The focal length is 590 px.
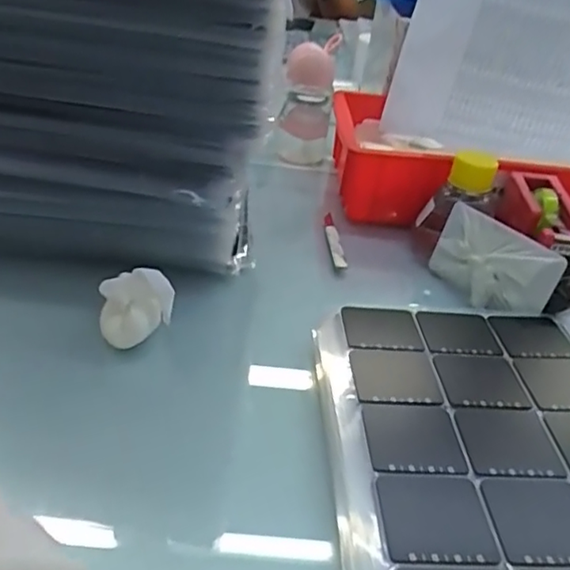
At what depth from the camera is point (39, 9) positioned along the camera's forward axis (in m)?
0.40

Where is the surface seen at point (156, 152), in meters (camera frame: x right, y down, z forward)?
(-0.097, -0.100, 0.444)

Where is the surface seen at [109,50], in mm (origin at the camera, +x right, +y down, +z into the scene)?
(-124, -165, 415)

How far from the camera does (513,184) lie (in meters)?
0.58

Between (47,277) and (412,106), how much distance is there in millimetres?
468

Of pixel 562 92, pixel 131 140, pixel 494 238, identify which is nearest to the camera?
pixel 131 140

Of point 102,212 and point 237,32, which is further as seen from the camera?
point 102,212

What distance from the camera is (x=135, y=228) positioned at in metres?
0.47

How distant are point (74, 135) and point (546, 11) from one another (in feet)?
1.75

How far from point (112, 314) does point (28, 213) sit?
0.387 feet

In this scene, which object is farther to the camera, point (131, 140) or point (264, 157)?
point (264, 157)

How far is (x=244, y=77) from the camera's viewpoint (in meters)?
0.43

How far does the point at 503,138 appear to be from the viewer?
0.70 meters

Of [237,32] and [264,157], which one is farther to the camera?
[264,157]

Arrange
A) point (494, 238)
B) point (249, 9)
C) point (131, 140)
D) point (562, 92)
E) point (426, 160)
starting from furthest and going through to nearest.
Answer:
1. point (562, 92)
2. point (426, 160)
3. point (494, 238)
4. point (131, 140)
5. point (249, 9)

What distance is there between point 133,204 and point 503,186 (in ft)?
1.21

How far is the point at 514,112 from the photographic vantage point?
2.262 feet

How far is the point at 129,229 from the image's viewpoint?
47.2 centimetres

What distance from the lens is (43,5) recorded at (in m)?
0.40

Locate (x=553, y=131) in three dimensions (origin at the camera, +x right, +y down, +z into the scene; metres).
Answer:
(0.306, -0.175, 0.672)

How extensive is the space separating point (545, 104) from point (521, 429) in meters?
0.43

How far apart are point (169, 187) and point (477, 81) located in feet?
1.43

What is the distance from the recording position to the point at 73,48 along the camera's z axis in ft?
1.35
